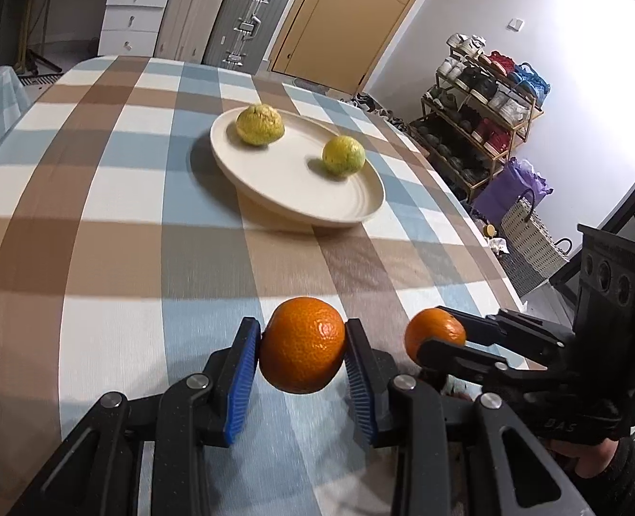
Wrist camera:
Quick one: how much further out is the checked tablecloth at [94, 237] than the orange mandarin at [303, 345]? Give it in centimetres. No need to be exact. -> It's 5 centimetres farther away.
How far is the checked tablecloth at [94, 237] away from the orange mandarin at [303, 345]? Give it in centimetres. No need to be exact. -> Straight line: 16 centimetres.
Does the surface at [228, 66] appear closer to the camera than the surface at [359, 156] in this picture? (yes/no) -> no
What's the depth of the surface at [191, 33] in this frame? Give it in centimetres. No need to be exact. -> It's 115 centimetres away.
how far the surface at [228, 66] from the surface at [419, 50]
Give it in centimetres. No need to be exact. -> The distance is about 161 centimetres.
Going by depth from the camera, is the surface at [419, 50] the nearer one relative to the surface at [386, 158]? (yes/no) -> no
